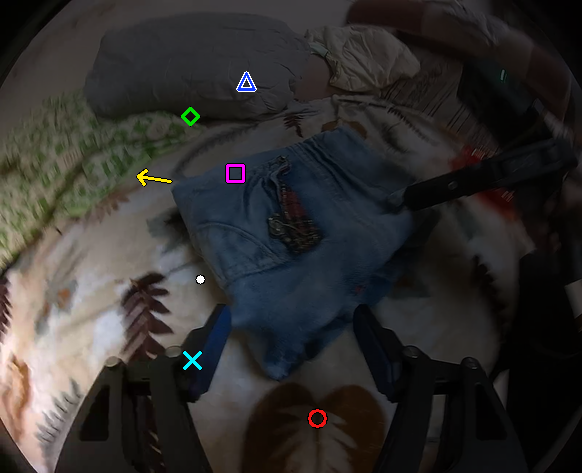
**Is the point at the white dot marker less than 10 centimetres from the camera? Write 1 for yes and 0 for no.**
0

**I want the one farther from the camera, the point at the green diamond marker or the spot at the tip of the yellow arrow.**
Of the two, the point at the green diamond marker and the spot at the tip of the yellow arrow, the farther is the point at the green diamond marker.

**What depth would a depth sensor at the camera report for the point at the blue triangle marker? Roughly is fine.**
The point at the blue triangle marker appears at a camera distance of 36 centimetres.

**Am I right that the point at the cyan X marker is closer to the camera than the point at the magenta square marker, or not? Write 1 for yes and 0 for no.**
1

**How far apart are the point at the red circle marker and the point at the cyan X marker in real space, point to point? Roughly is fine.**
Measured in 3D, the distance from the point at the red circle marker to the point at the cyan X marker is 11 centimetres.

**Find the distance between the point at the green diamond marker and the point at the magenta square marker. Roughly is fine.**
The distance of the point at the green diamond marker from the point at the magenta square marker is about 35 centimetres.

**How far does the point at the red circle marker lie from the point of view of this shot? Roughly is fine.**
Measured from the camera, the point at the red circle marker is 12 centimetres away.

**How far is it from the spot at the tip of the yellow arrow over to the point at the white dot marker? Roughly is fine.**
The Euclidean distance from the spot at the tip of the yellow arrow to the point at the white dot marker measures 27 centimetres.

